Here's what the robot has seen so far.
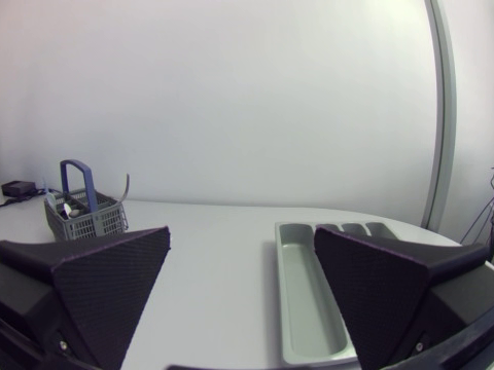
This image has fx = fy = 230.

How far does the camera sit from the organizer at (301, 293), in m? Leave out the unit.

0.37

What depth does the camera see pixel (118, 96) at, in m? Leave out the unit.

0.75

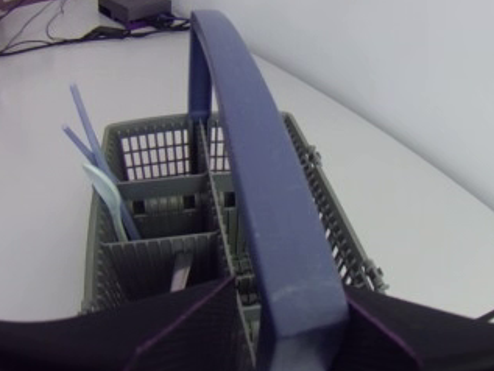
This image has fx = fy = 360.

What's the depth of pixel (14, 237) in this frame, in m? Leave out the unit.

0.31

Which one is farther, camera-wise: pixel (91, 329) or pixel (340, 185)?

pixel (340, 185)

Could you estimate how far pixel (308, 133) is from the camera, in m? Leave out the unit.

0.48

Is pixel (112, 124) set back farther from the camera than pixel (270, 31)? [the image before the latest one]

yes

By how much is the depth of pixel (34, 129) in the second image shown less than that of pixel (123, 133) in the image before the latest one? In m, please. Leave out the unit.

0.34

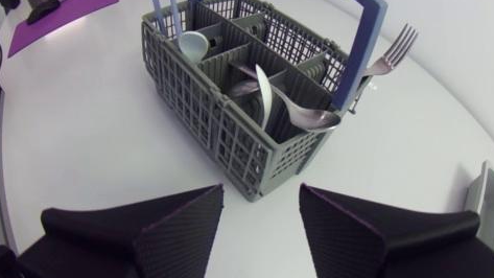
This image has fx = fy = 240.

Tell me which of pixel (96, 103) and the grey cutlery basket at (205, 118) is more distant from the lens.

pixel (96, 103)

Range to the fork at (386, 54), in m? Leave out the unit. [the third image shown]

0.20

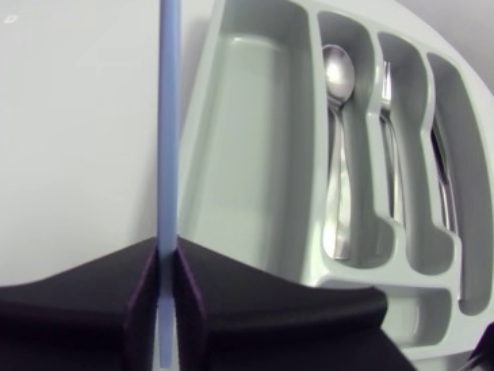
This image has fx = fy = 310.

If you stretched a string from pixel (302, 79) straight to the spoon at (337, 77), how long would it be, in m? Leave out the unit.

0.05

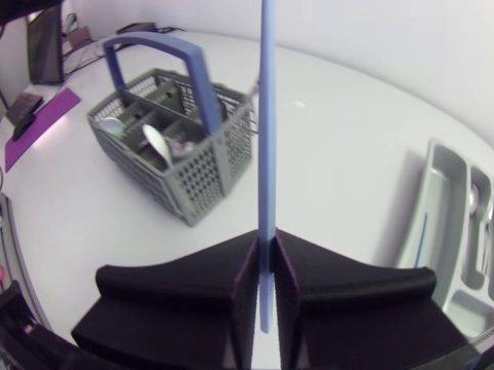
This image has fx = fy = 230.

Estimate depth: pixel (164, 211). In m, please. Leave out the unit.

0.32

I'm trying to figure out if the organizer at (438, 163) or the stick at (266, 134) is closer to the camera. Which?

stick

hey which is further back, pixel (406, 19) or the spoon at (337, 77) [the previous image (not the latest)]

pixel (406, 19)

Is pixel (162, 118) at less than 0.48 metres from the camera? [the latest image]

yes

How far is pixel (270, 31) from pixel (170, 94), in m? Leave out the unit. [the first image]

0.41

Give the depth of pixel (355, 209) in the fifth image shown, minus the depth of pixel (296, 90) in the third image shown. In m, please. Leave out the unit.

0.10

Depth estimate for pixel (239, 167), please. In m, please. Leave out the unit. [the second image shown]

0.08

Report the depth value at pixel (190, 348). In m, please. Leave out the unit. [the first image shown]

0.26

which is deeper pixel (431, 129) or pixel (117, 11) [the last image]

pixel (117, 11)

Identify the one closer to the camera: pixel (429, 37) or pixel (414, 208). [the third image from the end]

pixel (414, 208)

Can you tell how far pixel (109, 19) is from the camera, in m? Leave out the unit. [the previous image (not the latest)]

0.28

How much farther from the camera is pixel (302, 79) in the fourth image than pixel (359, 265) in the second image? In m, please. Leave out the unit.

0.06

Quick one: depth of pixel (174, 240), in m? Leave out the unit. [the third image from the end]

0.06

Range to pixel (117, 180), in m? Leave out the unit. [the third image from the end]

0.24

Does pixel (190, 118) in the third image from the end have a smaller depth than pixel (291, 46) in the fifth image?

yes

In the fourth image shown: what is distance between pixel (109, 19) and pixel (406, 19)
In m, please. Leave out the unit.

0.44

